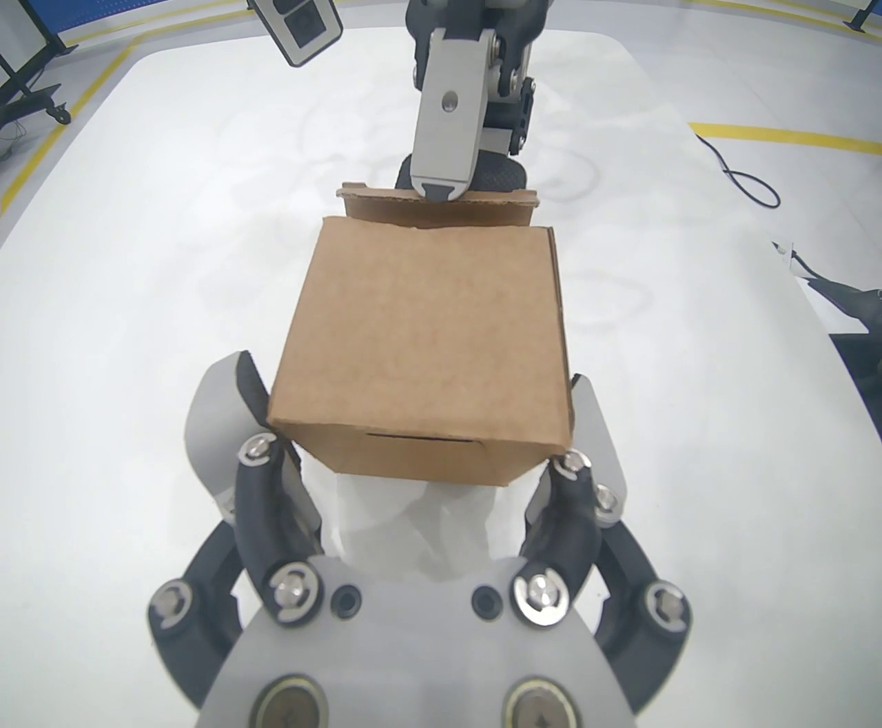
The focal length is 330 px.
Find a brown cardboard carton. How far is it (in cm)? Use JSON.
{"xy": [424, 360], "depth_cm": 9.3}
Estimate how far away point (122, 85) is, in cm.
33.4
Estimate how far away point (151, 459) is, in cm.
16.1
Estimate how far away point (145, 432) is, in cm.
16.6
